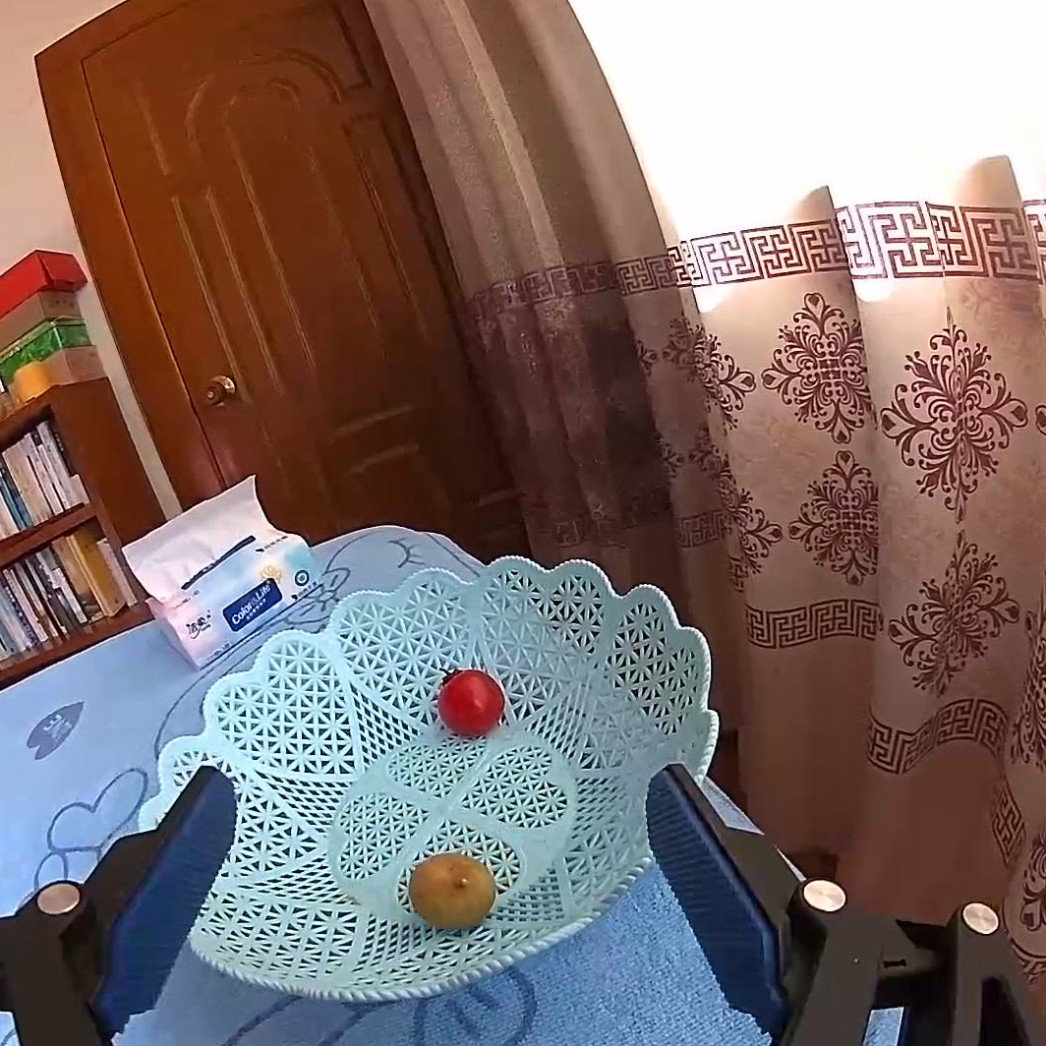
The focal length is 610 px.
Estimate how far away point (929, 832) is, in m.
0.430
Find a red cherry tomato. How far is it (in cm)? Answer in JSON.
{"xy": [467, 699], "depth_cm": 26.2}
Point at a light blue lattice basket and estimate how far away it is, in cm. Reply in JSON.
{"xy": [335, 752], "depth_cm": 27.8}
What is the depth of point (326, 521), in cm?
138.9
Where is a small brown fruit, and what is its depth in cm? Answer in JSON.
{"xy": [450, 890], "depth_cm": 17.5}
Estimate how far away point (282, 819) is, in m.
0.245
